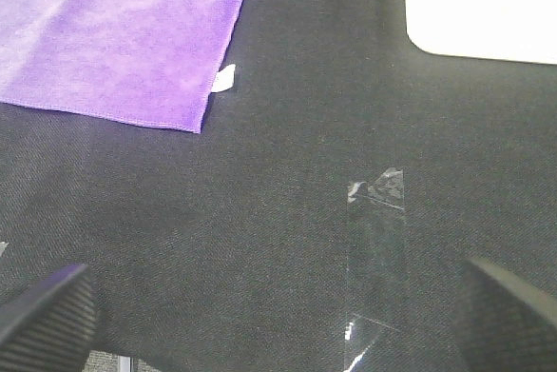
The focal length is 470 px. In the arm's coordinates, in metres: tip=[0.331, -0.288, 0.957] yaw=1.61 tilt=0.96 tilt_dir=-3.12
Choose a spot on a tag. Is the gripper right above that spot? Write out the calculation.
Tag: at (226, 77)
Going straight down, the gripper lands: below the picture
Error right in the picture ≈ -0.032 m
Error up in the picture ≈ 0.301 m
Picture right, in the arm's axes = (cos(yaw), sin(yaw)) = (cos(1.61), sin(1.61)) = (-0.039, 0.999)
Picture up, in the arm's axes = (-sin(yaw), cos(yaw)) = (-0.999, -0.039)
Move = error right * picture right + error up * picture up = -0.032 * (-0.039, 0.999) + 0.301 * (-0.999, -0.039) = (-0.299, -0.044) m
Target = tip + move = (0.331, -0.288) + (-0.299, -0.044) = (0.032, -0.332) m
Distance to move = sqrt((-0.299)^2 + (-0.044)^2) = 0.302 m
Lined up (within 0.02 m)? 0.302 >= 0.02, so no
